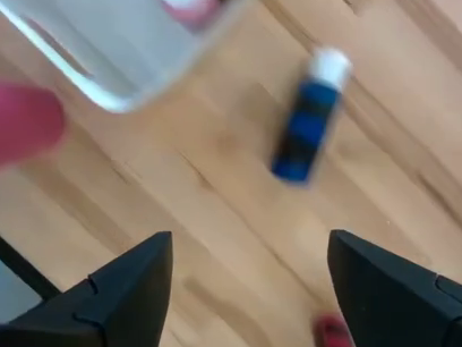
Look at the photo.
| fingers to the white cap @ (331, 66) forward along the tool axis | 0.180 m |
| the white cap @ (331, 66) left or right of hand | right |
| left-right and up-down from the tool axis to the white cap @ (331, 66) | right 0.065 m and up 0.043 m |
